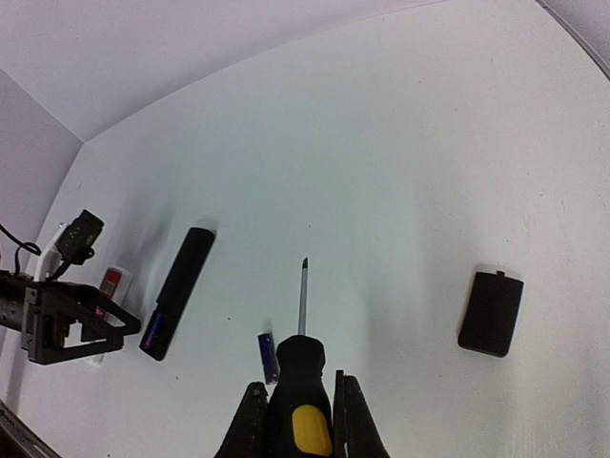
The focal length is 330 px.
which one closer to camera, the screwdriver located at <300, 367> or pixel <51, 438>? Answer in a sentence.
Between the screwdriver located at <300, 367> and pixel <51, 438>, the one more in the foreground is the screwdriver located at <300, 367>.

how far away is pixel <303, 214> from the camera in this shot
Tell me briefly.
Looking through the camera, pixel <303, 214> is about 317 millimeters away.

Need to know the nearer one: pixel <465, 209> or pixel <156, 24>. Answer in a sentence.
The nearer to the camera, of pixel <465, 209> and pixel <156, 24>, is pixel <465, 209>.

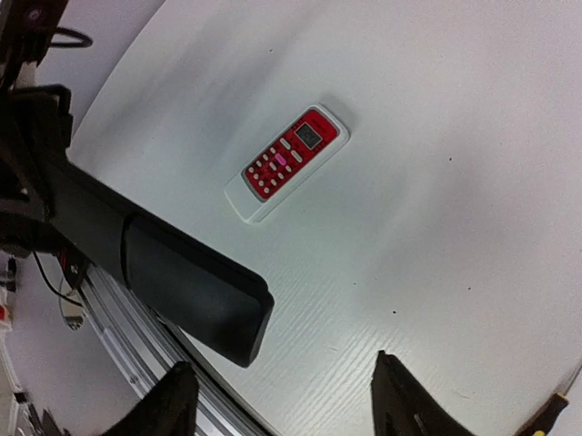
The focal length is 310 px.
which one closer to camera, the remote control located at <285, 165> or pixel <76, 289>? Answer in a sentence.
Between the remote control located at <285, 165> and pixel <76, 289>, the one more in the foreground is the remote control located at <285, 165>.

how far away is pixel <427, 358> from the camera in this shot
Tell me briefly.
Looking through the camera, pixel <427, 358> is about 228 millimeters away.

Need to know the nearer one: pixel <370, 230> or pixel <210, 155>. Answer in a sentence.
The nearer to the camera, of pixel <370, 230> and pixel <210, 155>, is pixel <370, 230>.

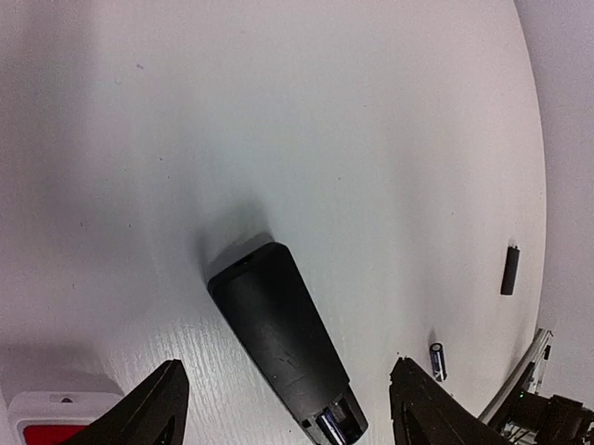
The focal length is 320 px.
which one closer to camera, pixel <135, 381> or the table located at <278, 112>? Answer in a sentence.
Between pixel <135, 381> and the table located at <278, 112>, the one more in the foreground is pixel <135, 381>.

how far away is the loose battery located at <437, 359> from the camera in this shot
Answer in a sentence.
Looking through the camera, the loose battery located at <437, 359> is about 220 millimeters away.

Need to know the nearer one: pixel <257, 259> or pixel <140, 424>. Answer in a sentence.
The nearer to the camera, of pixel <257, 259> and pixel <140, 424>, is pixel <140, 424>.

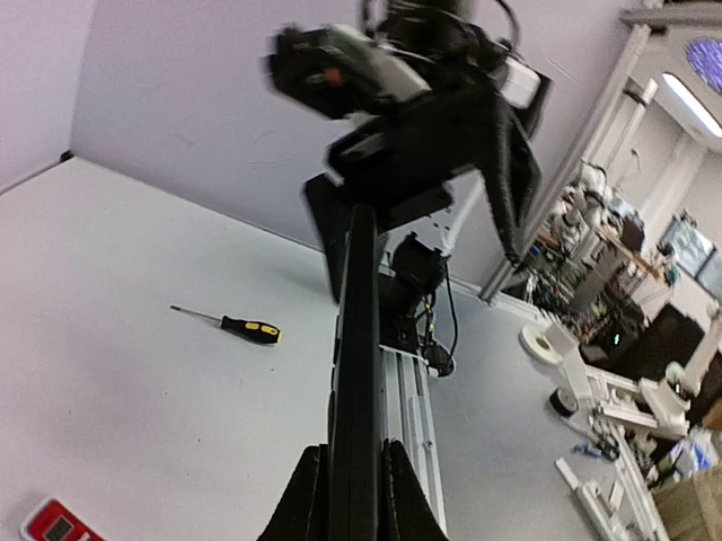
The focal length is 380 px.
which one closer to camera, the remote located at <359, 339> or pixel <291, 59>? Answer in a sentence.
Between the remote located at <359, 339> and pixel <291, 59>, the one more in the foreground is the remote located at <359, 339>.

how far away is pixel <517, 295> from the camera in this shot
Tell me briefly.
Looking through the camera, pixel <517, 295> is about 2460 millimeters away.

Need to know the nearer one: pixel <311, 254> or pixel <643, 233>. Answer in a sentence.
The nearer to the camera, of pixel <311, 254> and pixel <643, 233>, is pixel <311, 254>.

